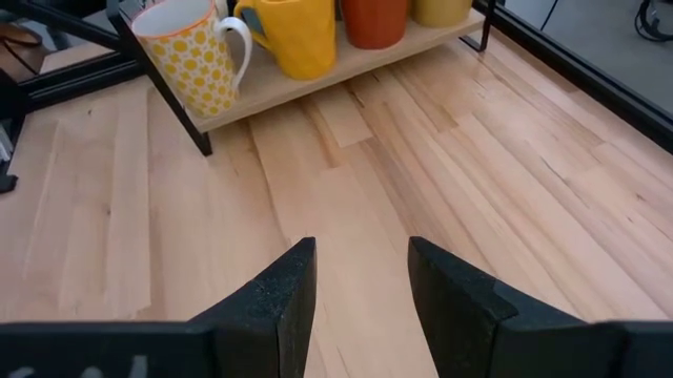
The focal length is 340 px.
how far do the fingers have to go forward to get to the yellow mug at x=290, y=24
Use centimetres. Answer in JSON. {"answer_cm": 30}
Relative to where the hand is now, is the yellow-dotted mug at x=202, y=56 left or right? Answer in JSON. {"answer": "left"}
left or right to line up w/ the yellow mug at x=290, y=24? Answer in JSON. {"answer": "left"}
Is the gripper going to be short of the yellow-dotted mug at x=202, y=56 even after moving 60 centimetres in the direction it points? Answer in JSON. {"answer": false}
